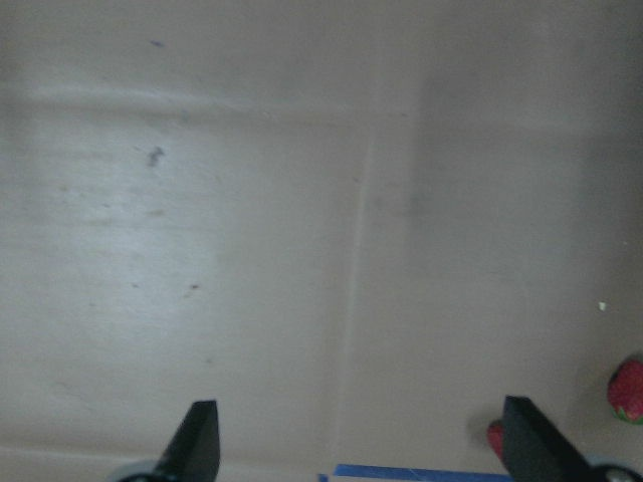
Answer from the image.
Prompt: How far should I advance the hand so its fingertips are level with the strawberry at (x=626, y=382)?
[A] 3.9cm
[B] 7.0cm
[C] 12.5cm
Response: [C] 12.5cm

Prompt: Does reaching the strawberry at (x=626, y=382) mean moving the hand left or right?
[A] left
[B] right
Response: [B] right

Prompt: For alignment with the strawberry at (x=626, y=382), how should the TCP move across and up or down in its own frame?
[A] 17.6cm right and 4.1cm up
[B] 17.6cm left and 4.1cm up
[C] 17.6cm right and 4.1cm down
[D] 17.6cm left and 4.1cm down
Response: [C] 17.6cm right and 4.1cm down

